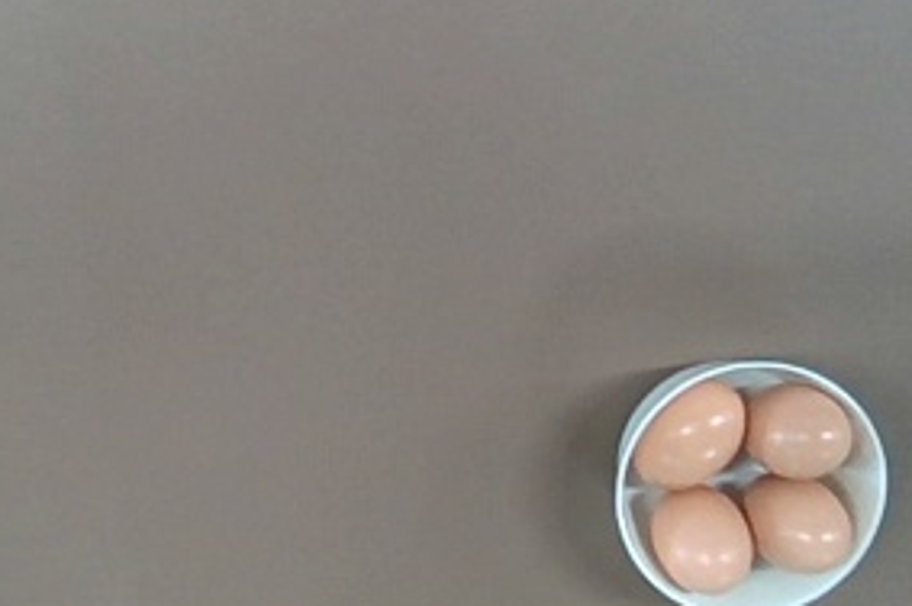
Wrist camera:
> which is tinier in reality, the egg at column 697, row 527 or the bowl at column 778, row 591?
egg
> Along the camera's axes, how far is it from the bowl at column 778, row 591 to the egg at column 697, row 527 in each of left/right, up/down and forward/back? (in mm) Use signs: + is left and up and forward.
[+41, +33, -15]
